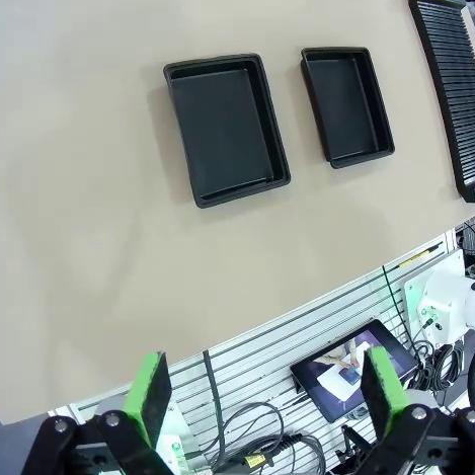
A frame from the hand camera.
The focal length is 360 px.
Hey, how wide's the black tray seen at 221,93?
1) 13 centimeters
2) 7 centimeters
1) 13 centimeters
